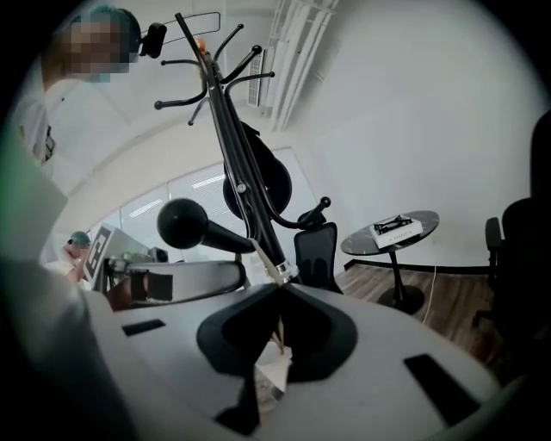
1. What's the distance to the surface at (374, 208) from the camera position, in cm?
Close to 136.8 cm.
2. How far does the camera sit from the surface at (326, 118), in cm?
Close to 152.6 cm.
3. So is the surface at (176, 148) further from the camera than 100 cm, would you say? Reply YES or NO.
YES
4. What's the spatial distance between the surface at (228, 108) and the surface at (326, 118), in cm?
Somewhere around 197.6 cm.
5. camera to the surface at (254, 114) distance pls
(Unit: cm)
Close to 213.7 cm.
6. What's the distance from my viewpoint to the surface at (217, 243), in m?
Close to 0.062 m.
